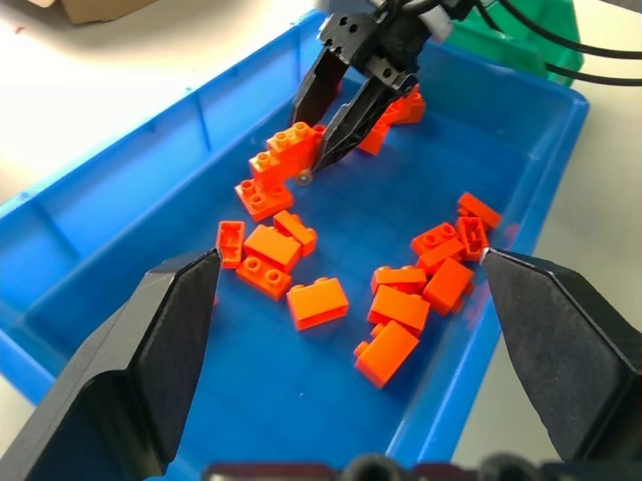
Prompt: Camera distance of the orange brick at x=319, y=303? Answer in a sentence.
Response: The orange brick at x=319, y=303 lies at roughly 21.3 centimetres from the camera.

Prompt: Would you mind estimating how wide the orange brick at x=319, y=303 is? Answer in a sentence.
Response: From the image, the width of the orange brick at x=319, y=303 is estimated at 3.0 centimetres.

